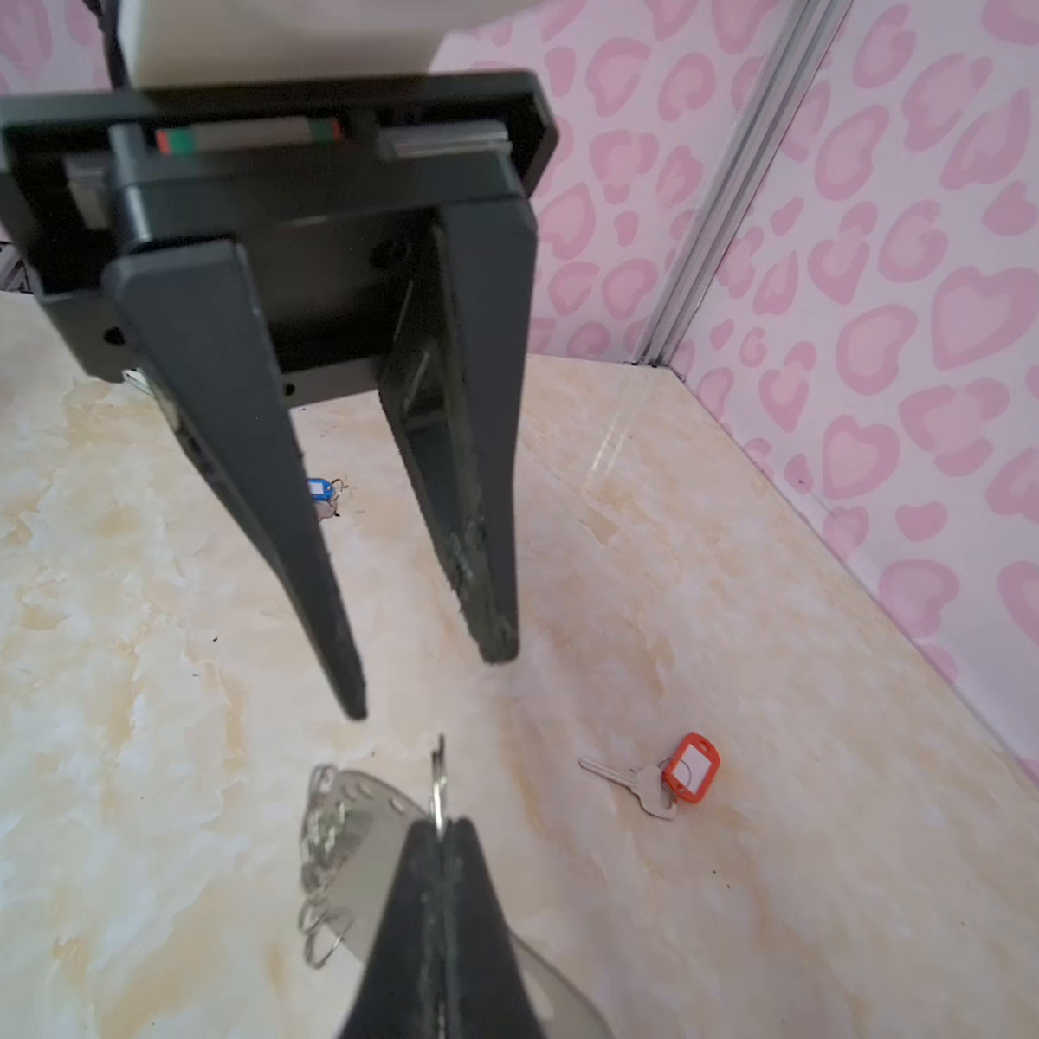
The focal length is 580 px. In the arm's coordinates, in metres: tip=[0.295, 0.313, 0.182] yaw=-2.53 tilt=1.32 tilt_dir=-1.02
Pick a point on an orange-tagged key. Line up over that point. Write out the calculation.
Orange-tagged key: pixel (660, 780)
Going straight down, the gripper lands: below the image
Gap right in the image ~ 0.166 m
Gap up in the image ~ 0.111 m
Image right, in the arm's axes = (cos(yaw), sin(yaw)) = (cos(-2.53), sin(-2.53)) = (-0.819, -0.574)
Image up, in the arm's axes = (-sin(yaw), cos(yaw)) = (0.574, -0.819)
Move = gap right * image right + gap up * image up = 0.166 * (-0.819, -0.574) + 0.111 * (0.574, -0.819) = (-0.072, -0.186) m
Goal = tip + move = (0.295, 0.313) + (-0.072, -0.186) = (0.223, 0.127) m
Length of the move = sqrt((-0.072)**2 + (-0.186)**2) = 0.199 m
Lined up already (within 0.02 m)? 0.199 >= 0.02, so no
